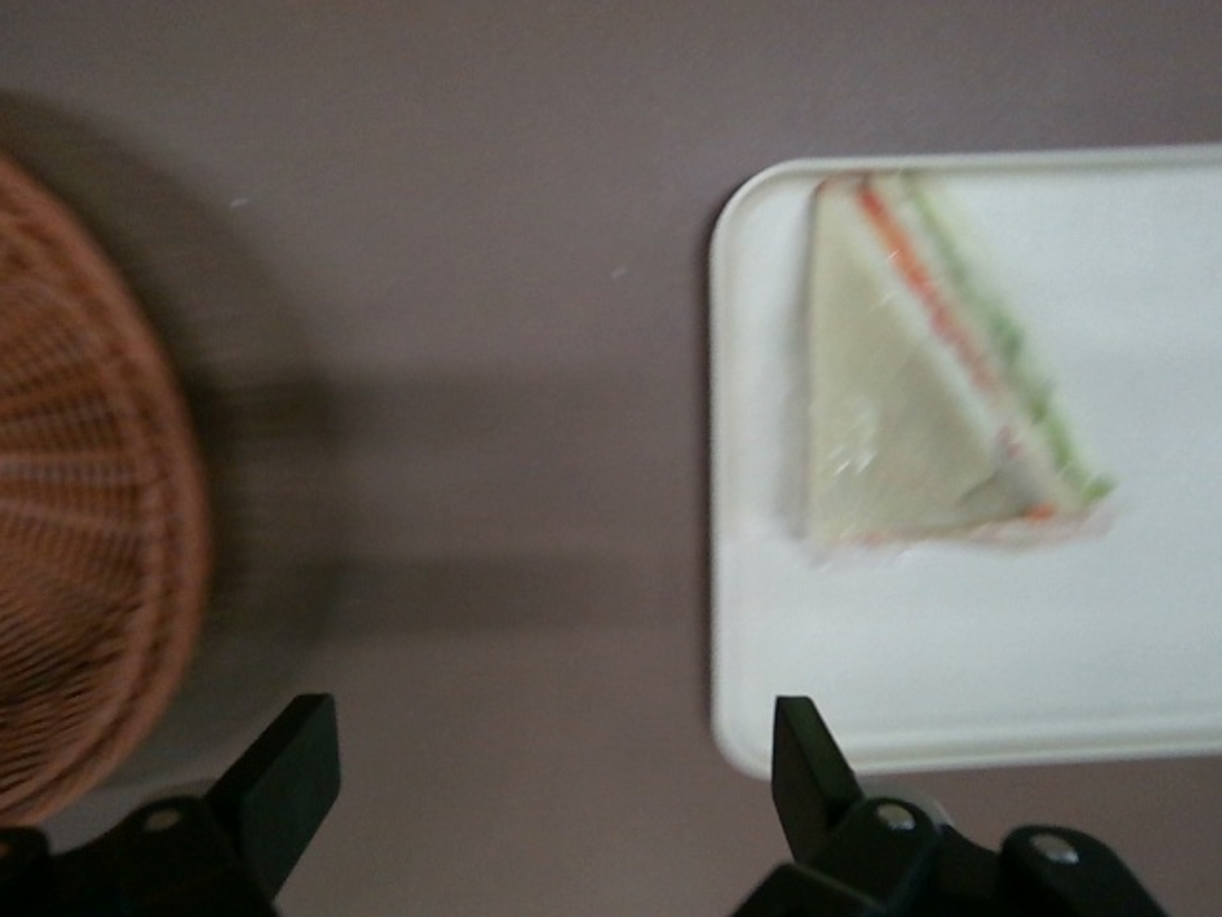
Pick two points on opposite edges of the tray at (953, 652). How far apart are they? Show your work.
Actual size ≈ 27.4 cm
Edges: (964, 157), (968, 766)
Size in pixels = √((968 - 964)² + (766 - 157)²) = 609 px
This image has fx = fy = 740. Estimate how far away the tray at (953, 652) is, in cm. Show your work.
Distance = focal length × actual size / size in pixels = 740 × 27.4 / 609 = 33.3 cm
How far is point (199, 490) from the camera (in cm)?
25.3
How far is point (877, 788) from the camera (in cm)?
35.5
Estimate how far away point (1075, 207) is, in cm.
29.5
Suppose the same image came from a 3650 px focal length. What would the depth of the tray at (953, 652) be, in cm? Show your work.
Distance = focal length × actual size / size in pixels = 3650 × 27.4 / 609 = 164.2 cm
